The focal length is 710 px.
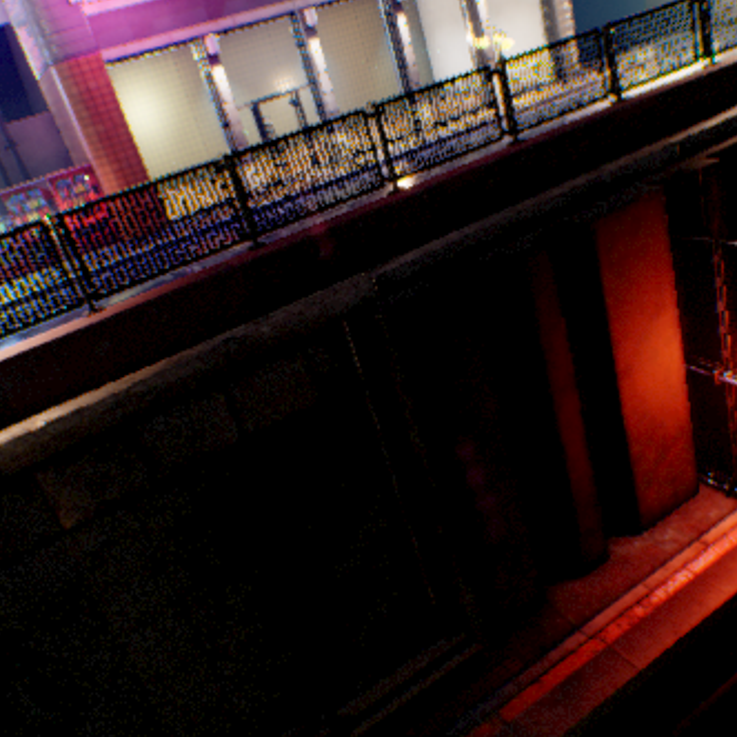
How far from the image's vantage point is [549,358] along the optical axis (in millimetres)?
10710

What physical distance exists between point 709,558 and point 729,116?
25.1ft

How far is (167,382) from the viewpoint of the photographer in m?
8.79

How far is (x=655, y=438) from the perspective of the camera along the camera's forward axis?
12393mm

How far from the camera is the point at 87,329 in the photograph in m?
8.55

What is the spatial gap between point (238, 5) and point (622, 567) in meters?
16.1

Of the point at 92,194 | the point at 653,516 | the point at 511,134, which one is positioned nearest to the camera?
the point at 511,134

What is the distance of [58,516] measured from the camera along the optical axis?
8854 millimetres

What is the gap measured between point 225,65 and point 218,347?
65.4ft

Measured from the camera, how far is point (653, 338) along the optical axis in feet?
38.4

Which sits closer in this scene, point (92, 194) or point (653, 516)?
point (653, 516)

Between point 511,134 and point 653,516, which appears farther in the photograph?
point 653,516

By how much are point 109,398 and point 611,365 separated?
24.9ft

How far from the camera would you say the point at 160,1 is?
17.3 metres

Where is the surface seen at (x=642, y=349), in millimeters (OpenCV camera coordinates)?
(4546, -336, 11642)

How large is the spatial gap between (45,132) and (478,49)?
1351cm

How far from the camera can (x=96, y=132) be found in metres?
17.6

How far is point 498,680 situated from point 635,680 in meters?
2.01

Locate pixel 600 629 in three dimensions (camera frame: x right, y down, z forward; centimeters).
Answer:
(367, 409, 1133)

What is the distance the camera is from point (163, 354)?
29.7 feet

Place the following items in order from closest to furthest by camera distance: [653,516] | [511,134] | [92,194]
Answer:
1. [511,134]
2. [653,516]
3. [92,194]

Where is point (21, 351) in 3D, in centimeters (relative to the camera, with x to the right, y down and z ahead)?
(-402, -21, 834)
